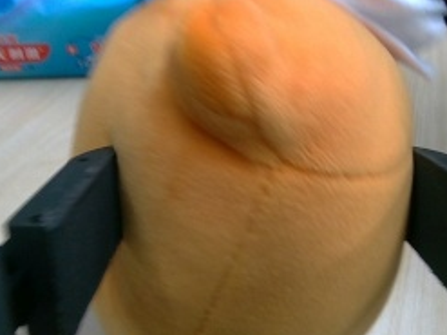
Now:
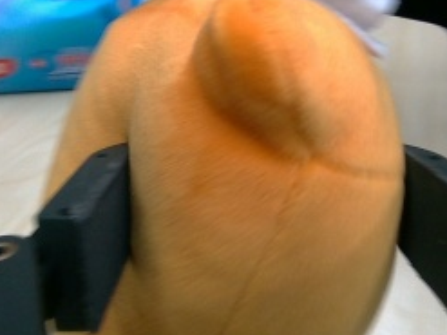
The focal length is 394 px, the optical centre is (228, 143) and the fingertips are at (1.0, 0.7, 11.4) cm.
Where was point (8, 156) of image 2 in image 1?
[46, 138]
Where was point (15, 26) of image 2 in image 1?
[52, 12]
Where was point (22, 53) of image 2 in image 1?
[57, 39]
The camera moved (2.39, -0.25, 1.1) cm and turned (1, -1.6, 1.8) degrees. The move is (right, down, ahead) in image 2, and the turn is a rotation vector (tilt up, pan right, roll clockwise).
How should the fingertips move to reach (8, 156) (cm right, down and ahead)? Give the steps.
In image 1: (46, 138)
Lens distortion: small
Without the rotation = (46, 138) rotated by (-1, 1.6, -1.8) degrees = (59, 150)
Disparity in x = 59 - 8 = 51 px
Pixels from centre = 59 - 228 = -169 px
Depth = (focal length * move right - pixels from centre * move ahead) / disparity = (394 * 2.39 - (-169) * 1.1) / 51 = (941.66 - (-185.9)) / 51 = 1127.56 / 51 = 22.1 cm
Right of the camera = (x - centre x) * depth / focal length = (8 - 228) * 22.1 / 394 = -12.3 cm
Down from the camera = (y - centre y) * depth / focal length = (156 - 143) * 22.1 / 394 = 0.7 cm
Offset = (right, down, depth) - fingertips = (-12.3, 0.7, 22.1) - (1.0, 0.7, 11.4) = (-13.3, 0.0, 10.7) cm
Would the fingertips close on that exact spot? no
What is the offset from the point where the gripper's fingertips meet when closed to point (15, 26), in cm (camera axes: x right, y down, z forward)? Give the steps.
In image 1: (52, 12)
Lens distortion: small
Without the rotation = (52, 12) rotated by (-1, 1.6, -1.8) degrees = (62, 26)
Disparity in x = 62 - 15 = 47 px
Pixels from centre = 62 - 228 = -166 px
Depth = (focal length * move right - pixels from centre * move ahead) / disparity = (394 * 2.39 - (-166) * 1.1) / 47 = (941.66 - (-182.6)) / 47 = 1124.26 / 47 = 23.9 cm
Right of the camera = (x - centre x) * depth / focal length = (15 - 228) * 23.9 / 394 = -12.9 cm
Down from the camera = (y - centre y) * depth / focal length = (26 - 143) * 23.9 / 394 = -7.1 cm
Offset = (right, down, depth) - fingertips = (-12.9, -7.1, 23.9) - (1.0, 0.7, 11.4) = (-13.9, -7.8, 12.5) cm
Would the fingertips close on that exact spot? no
